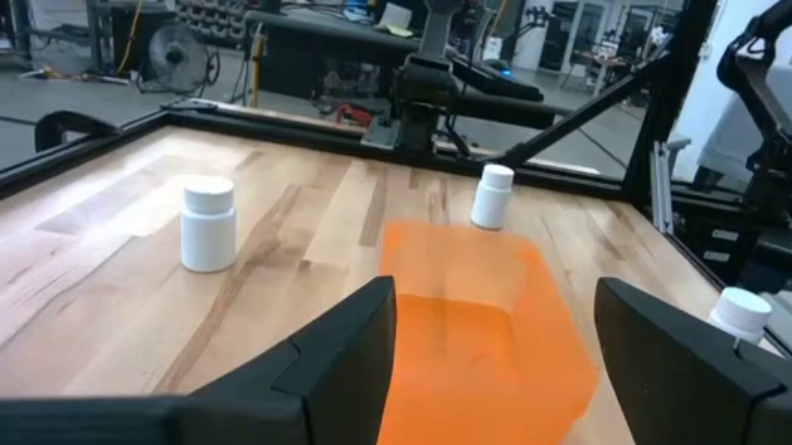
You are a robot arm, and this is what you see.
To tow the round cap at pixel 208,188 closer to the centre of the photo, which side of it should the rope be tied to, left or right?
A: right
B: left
A
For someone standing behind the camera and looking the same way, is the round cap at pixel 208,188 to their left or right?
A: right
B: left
B
